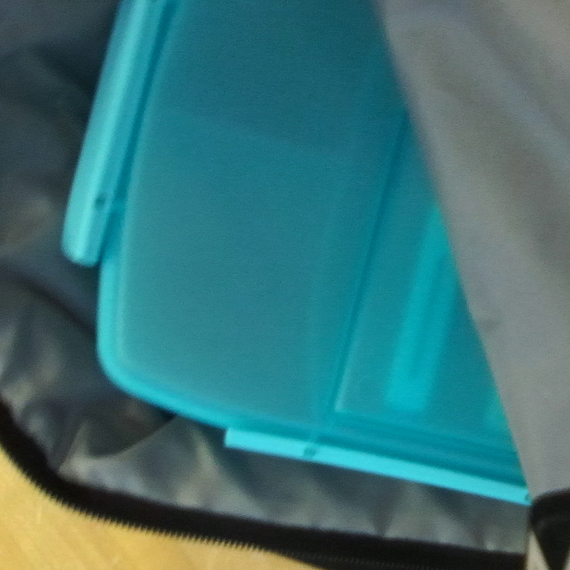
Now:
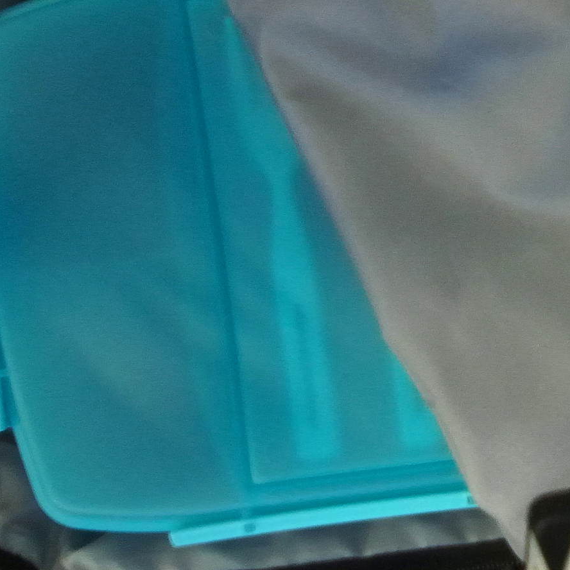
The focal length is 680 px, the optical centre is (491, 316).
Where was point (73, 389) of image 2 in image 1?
[187, 250]
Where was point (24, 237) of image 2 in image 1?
[200, 82]
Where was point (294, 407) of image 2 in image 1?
[400, 353]
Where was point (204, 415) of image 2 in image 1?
[310, 326]
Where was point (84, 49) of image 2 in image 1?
out of view
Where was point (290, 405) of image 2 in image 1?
[397, 349]
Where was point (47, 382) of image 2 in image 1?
[162, 233]
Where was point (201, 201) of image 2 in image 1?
[392, 125]
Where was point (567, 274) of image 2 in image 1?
out of view
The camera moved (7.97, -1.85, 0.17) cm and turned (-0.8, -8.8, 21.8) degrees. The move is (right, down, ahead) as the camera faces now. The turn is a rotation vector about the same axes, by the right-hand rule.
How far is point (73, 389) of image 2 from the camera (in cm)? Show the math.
In image 1: (187, 250)
Lens distortion: small
Corrected for the turn = (187, 250) rotated by (0.8, 8.8, -21.8) degrees = (299, 337)
Disparity in x = 299 - 73 = 226 px
Pixels from centre = 299 - 491 = -192 px
Depth = (focal length · move right - pixels from centre · move ahead) / disparity = (680 · 7.97 - (-192) · 0.17) / 226 = (5419.6 - (-32.64)) / 226 = 5452.24 / 226 = 24.1 cm
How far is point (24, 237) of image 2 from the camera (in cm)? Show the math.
In image 1: (200, 82)
Lens distortion: small
Corrected for the turn = (200, 82) rotated by (0.8, 8.8, -21.8) degrees = (251, 185)
Disparity in x = 251 - 24 = 227 px
Pixels from centre = 251 - 491 = -240 px
Depth = (focal length · move right - pixels from centre · move ahead) / disparity = (680 · 7.97 - (-240) · 0.17) / 227 = (5419.6 - (-40.8)) / 227 = 5460.4 / 227 = 24.1 cm
